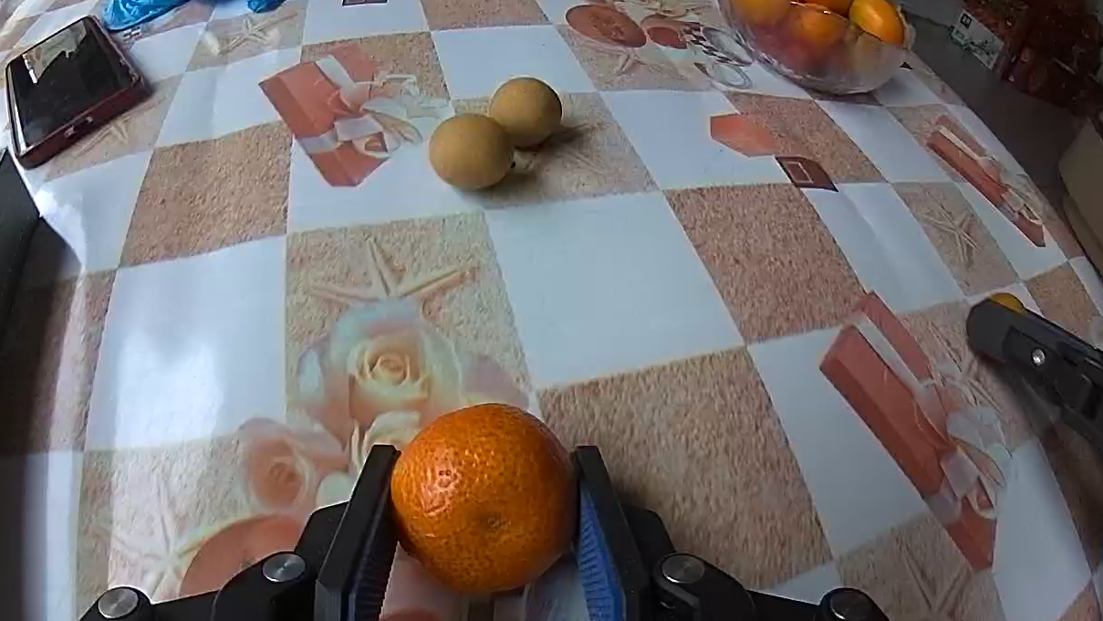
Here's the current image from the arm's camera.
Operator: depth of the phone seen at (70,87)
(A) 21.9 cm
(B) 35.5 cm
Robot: A
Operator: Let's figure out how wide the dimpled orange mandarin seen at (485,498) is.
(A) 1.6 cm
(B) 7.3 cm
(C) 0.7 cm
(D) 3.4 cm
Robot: D
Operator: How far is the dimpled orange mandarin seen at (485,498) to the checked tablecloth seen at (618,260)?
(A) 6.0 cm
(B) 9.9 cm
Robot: B
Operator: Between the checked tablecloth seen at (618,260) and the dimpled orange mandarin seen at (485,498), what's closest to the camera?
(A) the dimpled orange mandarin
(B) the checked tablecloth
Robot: A
